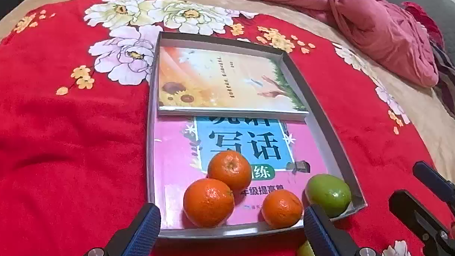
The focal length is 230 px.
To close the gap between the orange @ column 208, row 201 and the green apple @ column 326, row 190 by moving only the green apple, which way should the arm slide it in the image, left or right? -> left
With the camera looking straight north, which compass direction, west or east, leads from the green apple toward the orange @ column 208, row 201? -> west
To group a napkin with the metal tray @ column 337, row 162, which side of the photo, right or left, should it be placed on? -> right
